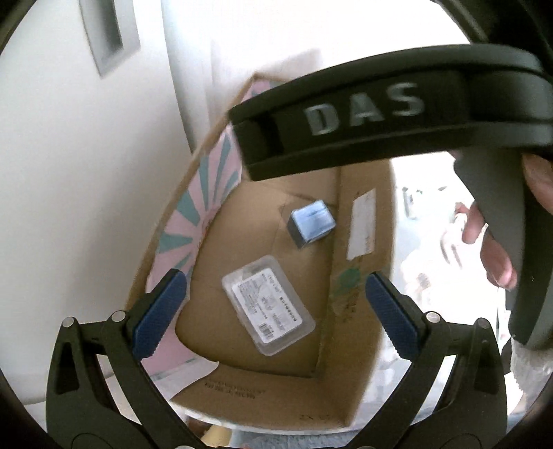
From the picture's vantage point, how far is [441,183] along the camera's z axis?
0.906ft

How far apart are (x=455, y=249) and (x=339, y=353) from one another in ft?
0.776

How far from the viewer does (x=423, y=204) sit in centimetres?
25.4

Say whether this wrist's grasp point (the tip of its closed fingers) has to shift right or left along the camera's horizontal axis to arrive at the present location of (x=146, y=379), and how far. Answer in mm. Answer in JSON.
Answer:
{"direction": "left", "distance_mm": 35}

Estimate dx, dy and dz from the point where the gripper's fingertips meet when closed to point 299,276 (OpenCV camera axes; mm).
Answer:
(25, 13, 81)

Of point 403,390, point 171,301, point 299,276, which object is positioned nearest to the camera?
point 403,390

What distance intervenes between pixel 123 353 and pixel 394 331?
0.104 m

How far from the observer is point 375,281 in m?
0.100

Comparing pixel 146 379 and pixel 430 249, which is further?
pixel 430 249

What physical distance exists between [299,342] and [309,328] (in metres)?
0.017

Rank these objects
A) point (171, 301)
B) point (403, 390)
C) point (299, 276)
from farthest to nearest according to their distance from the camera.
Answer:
1. point (299, 276)
2. point (171, 301)
3. point (403, 390)

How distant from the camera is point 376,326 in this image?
123 millimetres

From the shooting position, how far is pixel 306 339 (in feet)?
0.605

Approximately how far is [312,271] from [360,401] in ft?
0.455

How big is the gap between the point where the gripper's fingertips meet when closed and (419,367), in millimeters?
99

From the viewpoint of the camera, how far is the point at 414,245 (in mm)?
227

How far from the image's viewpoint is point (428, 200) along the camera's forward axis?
0.257m

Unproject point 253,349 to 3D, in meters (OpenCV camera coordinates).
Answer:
(-0.021, 0.114, 0.177)

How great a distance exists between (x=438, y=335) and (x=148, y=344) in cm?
10.8

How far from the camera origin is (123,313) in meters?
0.065

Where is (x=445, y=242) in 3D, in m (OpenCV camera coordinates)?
(0.246, 0.020, 0.233)

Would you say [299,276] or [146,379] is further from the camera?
[299,276]

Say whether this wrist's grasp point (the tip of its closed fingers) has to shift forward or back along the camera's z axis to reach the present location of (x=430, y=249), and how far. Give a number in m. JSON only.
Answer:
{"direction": "forward", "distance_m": 0.096}

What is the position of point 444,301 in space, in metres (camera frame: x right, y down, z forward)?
(0.219, 0.094, 0.198)

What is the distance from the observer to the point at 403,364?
0.170 metres
